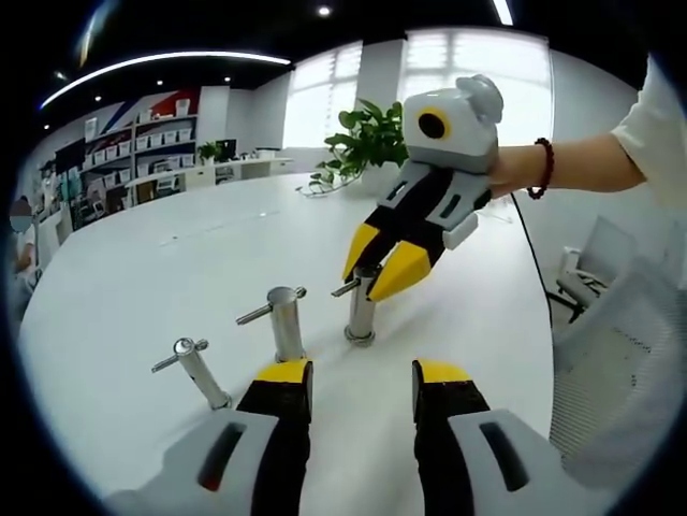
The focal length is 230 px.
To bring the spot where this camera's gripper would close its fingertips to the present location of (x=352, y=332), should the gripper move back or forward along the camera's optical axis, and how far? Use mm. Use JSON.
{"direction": "forward", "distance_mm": 69}

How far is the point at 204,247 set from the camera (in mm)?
313

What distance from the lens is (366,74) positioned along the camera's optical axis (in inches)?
90.20

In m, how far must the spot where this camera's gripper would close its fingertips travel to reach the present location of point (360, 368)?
0.056

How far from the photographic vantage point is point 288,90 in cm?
337.2

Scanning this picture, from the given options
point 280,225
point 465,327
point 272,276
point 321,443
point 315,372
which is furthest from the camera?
point 280,225

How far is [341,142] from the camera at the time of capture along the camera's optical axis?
683 mm

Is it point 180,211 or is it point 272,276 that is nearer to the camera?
point 272,276

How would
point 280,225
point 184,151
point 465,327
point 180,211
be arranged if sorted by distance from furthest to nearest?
point 184,151
point 180,211
point 280,225
point 465,327

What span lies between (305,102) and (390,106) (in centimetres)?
189.7

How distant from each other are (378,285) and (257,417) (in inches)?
4.34

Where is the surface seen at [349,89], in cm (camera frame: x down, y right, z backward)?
(-251.9, -13.0, -262.6)

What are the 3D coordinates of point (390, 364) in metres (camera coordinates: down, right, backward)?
(0.084, 0.026, -0.170)

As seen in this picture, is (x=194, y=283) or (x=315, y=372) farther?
(x=194, y=283)

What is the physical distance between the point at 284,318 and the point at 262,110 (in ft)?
18.394

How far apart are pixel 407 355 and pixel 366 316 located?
5.2 cm

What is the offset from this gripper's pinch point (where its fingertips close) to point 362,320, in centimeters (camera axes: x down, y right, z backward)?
(-1.2, 0.0, -5.9)

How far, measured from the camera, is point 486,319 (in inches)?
9.01

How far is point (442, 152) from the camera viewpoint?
0.157 metres

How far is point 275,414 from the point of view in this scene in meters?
0.060

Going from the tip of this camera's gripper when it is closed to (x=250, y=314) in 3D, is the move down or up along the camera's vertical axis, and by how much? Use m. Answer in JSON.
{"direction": "up", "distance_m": 0.028}

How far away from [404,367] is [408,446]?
7.0 cm

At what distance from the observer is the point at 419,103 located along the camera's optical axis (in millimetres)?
135

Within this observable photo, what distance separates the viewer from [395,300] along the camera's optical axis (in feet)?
0.825

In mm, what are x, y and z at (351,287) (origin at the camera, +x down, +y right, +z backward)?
(17, -5, -153)

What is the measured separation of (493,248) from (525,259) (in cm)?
9.0

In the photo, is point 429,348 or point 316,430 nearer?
point 316,430
